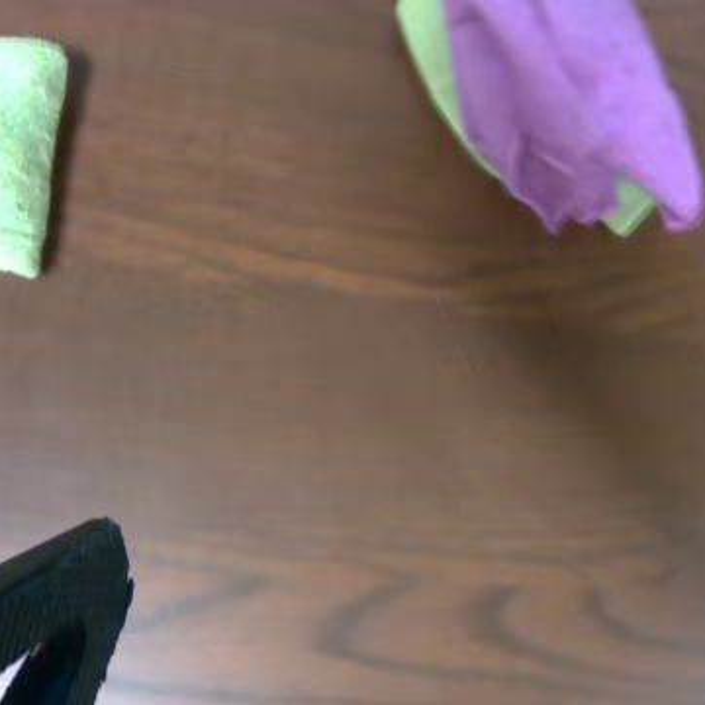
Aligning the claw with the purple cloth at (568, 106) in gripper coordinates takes 8 cm to the right and 4 cm up.
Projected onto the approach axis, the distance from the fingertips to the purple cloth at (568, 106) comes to 35 cm.
